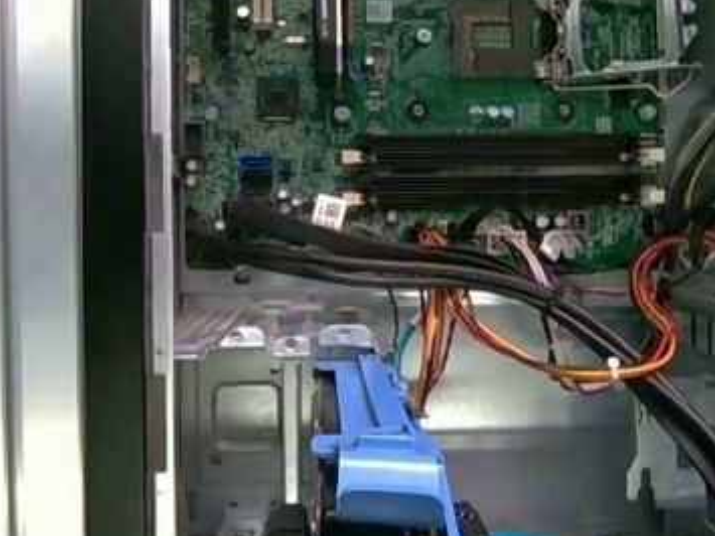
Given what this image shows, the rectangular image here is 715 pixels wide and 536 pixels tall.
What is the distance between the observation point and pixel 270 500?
1.390ft

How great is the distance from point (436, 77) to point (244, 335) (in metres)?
0.196

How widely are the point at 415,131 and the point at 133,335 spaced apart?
0.205 m

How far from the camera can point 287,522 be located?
0.466 feet

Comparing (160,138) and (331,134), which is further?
(331,134)

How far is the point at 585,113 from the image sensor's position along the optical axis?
40.7 centimetres

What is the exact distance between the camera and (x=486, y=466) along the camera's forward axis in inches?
16.95

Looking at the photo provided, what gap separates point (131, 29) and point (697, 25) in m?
0.273

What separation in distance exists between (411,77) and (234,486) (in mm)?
231

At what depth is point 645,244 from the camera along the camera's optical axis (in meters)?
0.386

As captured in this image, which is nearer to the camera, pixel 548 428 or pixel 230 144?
pixel 230 144

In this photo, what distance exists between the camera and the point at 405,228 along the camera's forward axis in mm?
401

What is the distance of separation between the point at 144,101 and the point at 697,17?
273mm

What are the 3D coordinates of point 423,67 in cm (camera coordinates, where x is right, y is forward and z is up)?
(3.4, 40.1, 10.2)

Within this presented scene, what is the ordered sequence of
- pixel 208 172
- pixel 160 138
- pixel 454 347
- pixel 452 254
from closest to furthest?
1. pixel 160 138
2. pixel 452 254
3. pixel 208 172
4. pixel 454 347

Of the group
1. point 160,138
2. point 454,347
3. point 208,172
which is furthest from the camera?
point 454,347

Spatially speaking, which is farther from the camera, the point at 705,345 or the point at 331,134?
the point at 331,134

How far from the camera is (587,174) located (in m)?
0.406

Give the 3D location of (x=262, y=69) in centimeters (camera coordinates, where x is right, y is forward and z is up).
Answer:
(-4.8, 39.7, 10.1)

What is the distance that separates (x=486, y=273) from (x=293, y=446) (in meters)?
0.148

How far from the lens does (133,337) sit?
247mm

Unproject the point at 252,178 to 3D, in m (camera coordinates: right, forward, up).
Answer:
(-0.053, 0.398, 0.045)

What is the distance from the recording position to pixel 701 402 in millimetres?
371
